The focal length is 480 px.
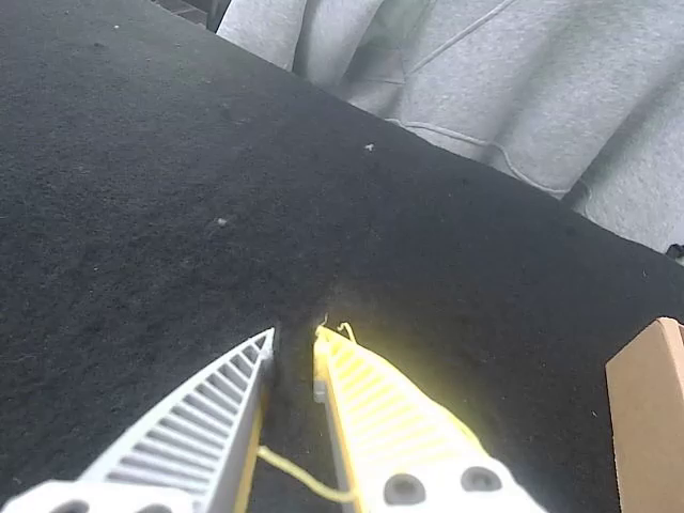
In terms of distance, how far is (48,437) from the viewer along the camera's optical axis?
7.19 inches

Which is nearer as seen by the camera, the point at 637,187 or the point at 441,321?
the point at 441,321

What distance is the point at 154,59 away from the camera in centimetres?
37.8

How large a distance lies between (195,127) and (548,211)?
11.18 inches

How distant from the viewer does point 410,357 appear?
10.08 inches

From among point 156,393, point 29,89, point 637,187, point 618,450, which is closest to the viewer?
point 156,393

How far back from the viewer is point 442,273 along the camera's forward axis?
31.0cm

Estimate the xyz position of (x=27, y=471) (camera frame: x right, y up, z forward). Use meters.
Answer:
(-0.109, -0.079, 0.173)

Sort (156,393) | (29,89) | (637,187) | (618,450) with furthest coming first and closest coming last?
(637,187) → (29,89) → (618,450) → (156,393)

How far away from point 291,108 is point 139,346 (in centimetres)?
24.0

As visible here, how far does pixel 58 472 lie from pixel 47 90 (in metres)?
0.25

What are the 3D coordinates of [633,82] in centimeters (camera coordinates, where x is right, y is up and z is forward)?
(30.6, 17.0, 49.3)

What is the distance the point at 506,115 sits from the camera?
552 mm

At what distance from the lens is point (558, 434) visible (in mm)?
251

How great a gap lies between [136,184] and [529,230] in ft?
0.92

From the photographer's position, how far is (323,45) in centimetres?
55.3

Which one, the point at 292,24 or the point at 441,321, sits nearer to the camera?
the point at 441,321

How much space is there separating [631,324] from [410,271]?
0.16 m

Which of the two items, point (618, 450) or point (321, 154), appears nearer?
point (618, 450)

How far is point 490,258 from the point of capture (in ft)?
1.10

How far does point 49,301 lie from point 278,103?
236 millimetres

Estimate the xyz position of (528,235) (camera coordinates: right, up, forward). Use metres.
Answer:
(0.148, 0.011, 0.365)

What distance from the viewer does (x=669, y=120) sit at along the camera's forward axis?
486mm
